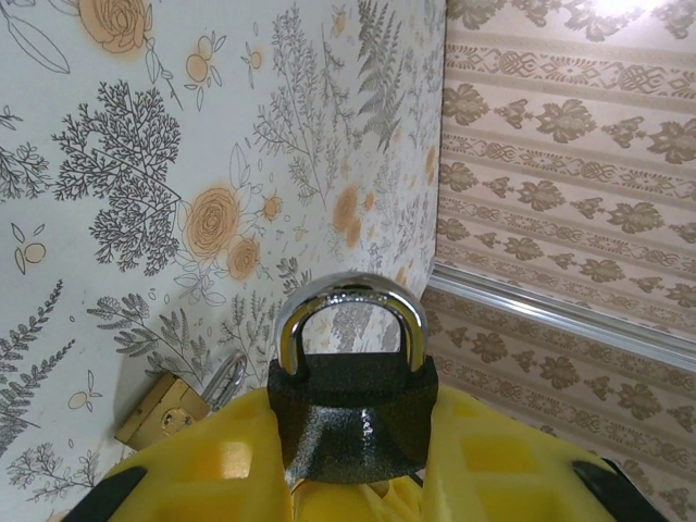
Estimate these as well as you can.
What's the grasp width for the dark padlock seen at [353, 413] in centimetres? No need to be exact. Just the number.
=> 3
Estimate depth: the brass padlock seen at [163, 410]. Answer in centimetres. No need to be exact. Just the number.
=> 22
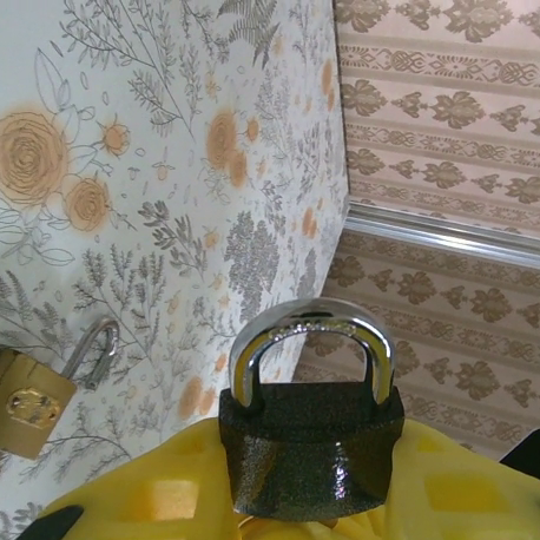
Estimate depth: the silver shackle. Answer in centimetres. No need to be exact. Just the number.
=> 8
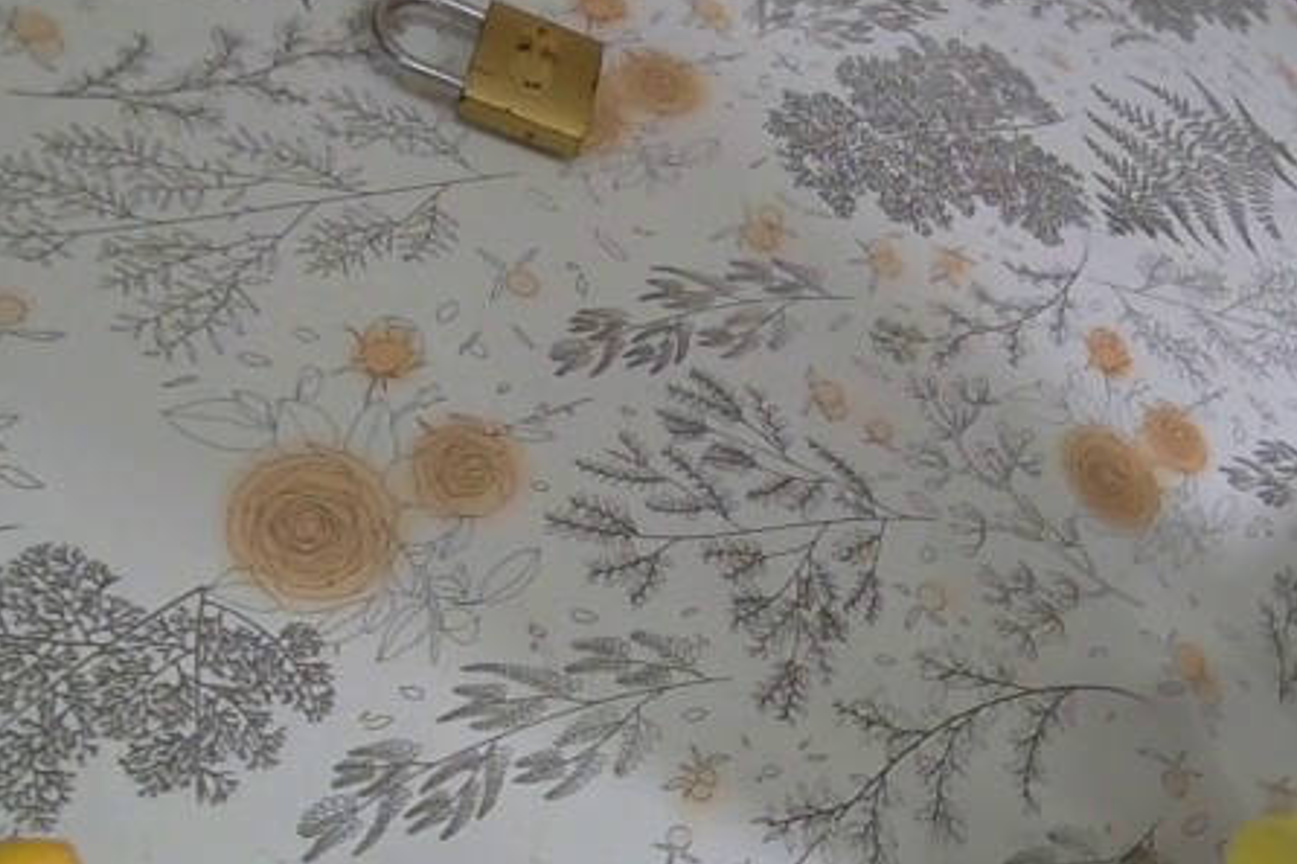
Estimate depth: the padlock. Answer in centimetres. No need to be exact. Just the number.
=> 35
